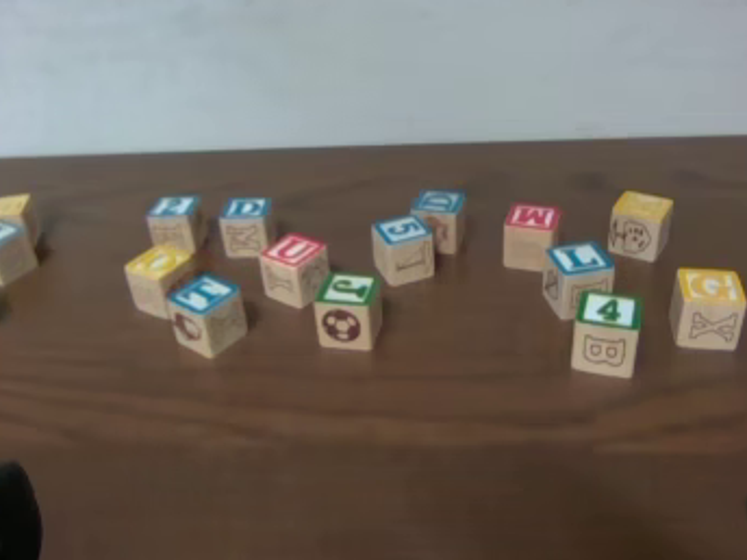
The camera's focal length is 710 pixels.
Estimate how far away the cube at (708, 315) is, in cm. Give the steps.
Physical size ≈ 4.0 cm
Edge pixels: (708, 270), (708, 348)
Size in pixels = 348 - 270 = 78 px
Distance = focal length * physical size / size in pixels = 710 * 4.0 / 78 = 36.4 cm
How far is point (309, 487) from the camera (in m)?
0.305
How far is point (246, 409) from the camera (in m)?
0.349
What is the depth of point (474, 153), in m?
0.593
